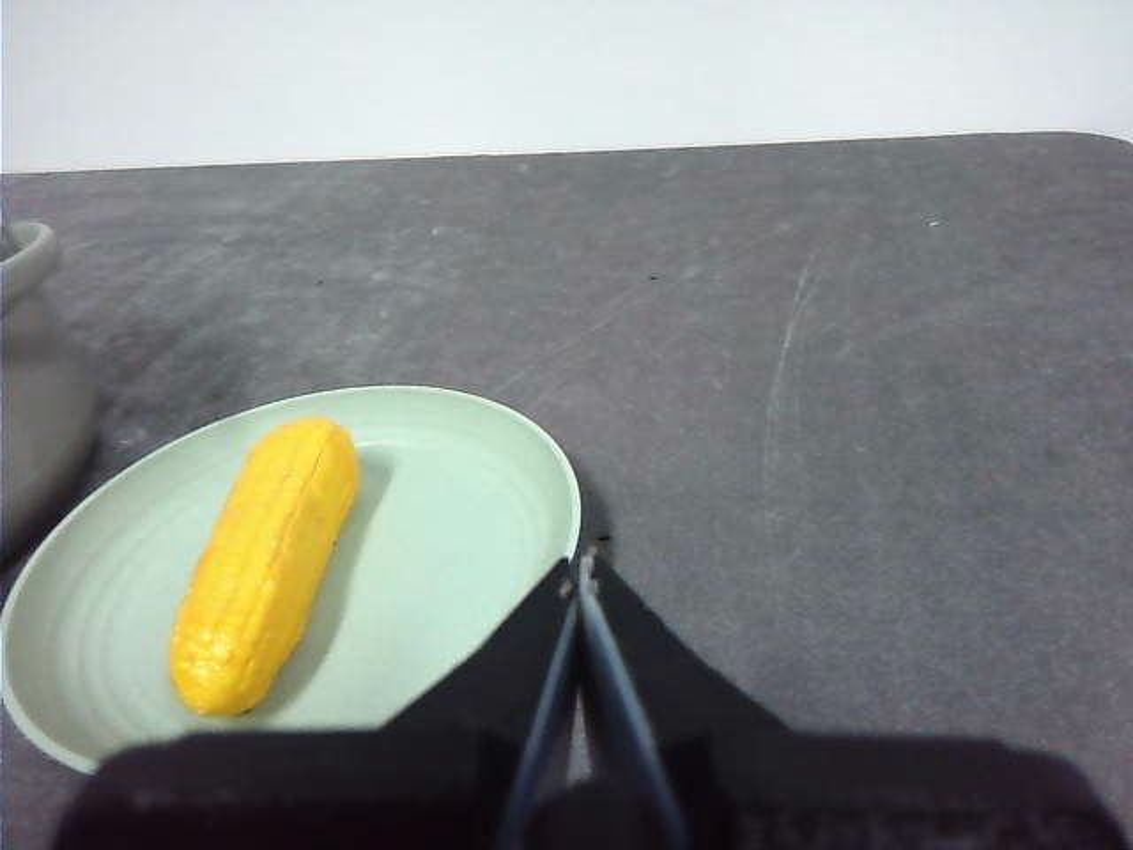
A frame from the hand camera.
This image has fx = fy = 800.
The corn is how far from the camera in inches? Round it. 10 in
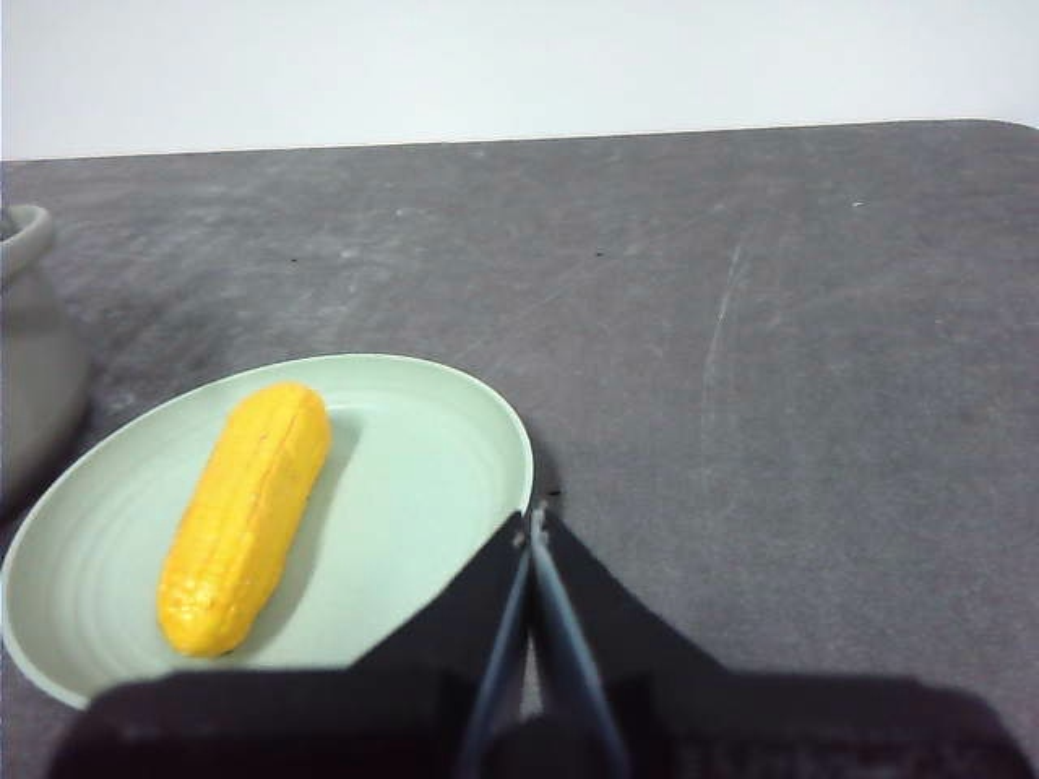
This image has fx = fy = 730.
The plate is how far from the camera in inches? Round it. 13 in
